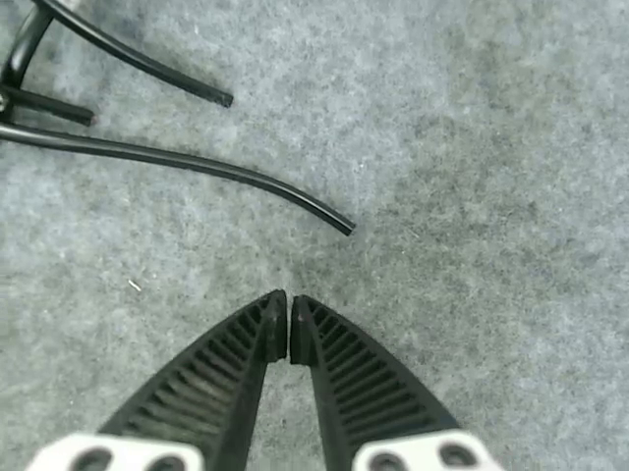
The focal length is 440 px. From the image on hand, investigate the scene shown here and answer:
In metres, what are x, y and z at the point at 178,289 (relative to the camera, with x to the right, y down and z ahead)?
(-0.045, 0.017, 0.137)

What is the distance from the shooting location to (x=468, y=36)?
0.148m

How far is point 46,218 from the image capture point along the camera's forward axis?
5.19 inches

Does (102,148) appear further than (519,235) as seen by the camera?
No

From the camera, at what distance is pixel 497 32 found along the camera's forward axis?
14.9 centimetres

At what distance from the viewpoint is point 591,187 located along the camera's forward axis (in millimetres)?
156

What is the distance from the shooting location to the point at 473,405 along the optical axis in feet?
0.496

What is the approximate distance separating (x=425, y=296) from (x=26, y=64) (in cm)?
13.9

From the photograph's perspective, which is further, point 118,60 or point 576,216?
point 576,216

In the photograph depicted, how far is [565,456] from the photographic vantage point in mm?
156

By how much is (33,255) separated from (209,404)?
8.3cm

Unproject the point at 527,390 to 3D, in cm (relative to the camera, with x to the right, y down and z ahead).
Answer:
(7.0, 5.3, 15.4)

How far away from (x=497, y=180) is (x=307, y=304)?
0.258ft

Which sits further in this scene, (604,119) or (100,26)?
(604,119)

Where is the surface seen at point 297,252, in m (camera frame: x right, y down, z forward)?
(-0.009, 0.005, 0.142)

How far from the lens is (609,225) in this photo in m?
0.157

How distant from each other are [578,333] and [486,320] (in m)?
0.035

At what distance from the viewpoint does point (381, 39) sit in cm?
14.4

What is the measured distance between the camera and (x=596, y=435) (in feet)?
0.518

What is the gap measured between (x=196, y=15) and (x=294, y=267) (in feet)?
0.274

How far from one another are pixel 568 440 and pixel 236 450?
0.128 meters
